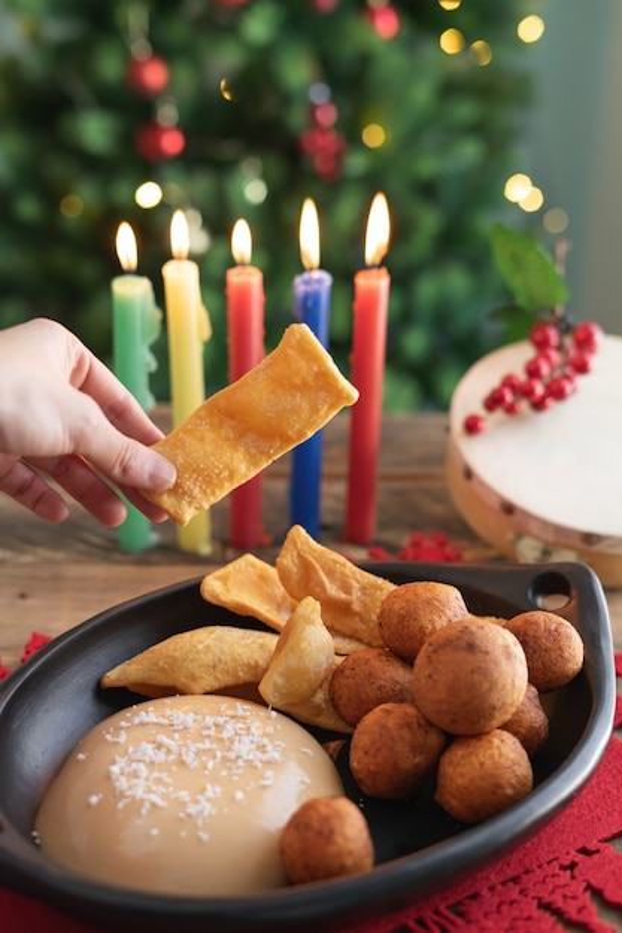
how far between the red candle at (369, 376) and the green candle at (133, 356)
I need it in inches. Roughly is fine. Tell me briefly.

Somewhere around 5 inches.

The fried dough ball at (470, 677) less wide than 3 inches? True or false?

True.

Which sits in front relative to the camera, the fried dough ball at (470, 677) or the blue candle at (319, 327)? Tell me briefly.

Going with the fried dough ball.

